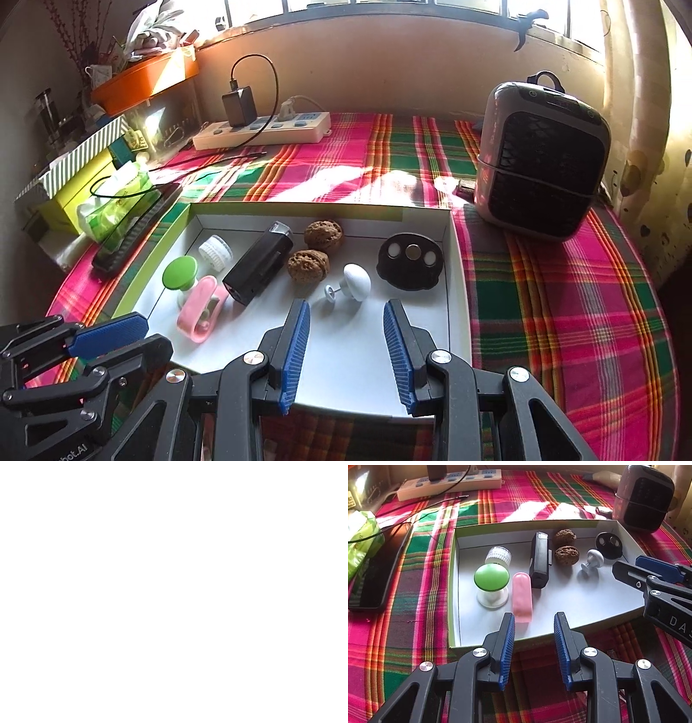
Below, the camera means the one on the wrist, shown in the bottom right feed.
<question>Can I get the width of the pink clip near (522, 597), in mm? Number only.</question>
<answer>18</answer>
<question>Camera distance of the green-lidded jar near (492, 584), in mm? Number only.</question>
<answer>157</answer>
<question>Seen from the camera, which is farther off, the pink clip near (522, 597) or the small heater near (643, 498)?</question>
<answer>small heater</answer>
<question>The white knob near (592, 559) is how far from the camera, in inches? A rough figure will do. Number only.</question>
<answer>8</answer>
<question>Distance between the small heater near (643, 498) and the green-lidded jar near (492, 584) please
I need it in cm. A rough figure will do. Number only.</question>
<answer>29</answer>
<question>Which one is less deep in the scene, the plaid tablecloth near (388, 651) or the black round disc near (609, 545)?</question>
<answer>plaid tablecloth</answer>
